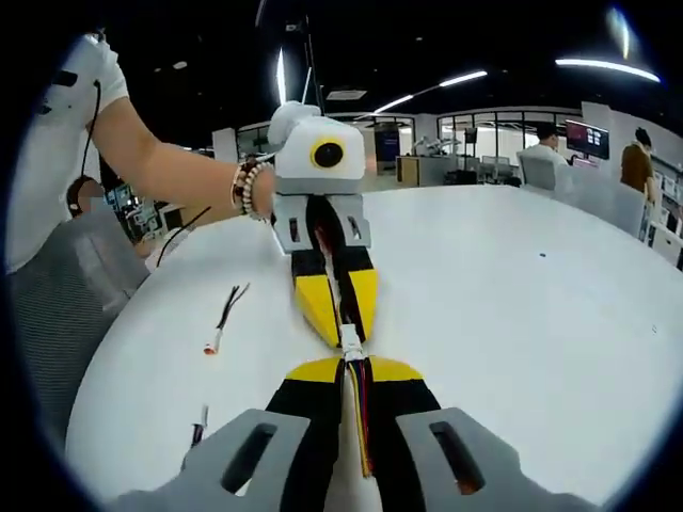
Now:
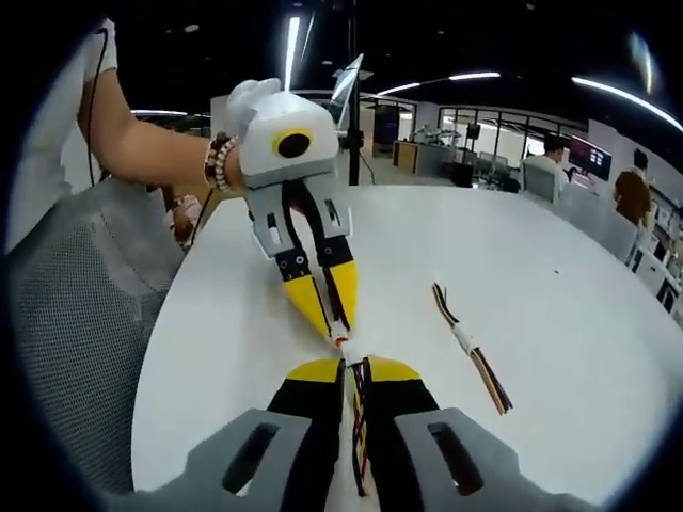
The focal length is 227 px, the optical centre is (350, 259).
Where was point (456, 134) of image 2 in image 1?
[455, 142]
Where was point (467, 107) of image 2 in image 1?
[463, 112]
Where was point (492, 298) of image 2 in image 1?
[425, 295]
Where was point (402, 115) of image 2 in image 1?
[402, 130]
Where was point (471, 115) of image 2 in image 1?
[468, 121]
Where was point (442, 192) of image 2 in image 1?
[417, 193]
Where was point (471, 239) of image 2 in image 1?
[426, 232]
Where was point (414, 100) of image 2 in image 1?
[411, 114]
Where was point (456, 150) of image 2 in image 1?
[457, 158]
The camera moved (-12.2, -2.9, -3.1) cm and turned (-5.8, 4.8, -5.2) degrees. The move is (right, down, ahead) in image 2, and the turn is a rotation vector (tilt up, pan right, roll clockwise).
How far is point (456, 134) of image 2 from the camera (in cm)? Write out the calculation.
Same point in image 1: (455, 142)
Lens distortion: too large to triangulate
Estimated depth ≈ 447.4 cm
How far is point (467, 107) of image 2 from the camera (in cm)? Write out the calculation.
Same point in image 1: (463, 112)
Lens distortion: too large to triangulate
Estimated depth ≈ 456.4 cm
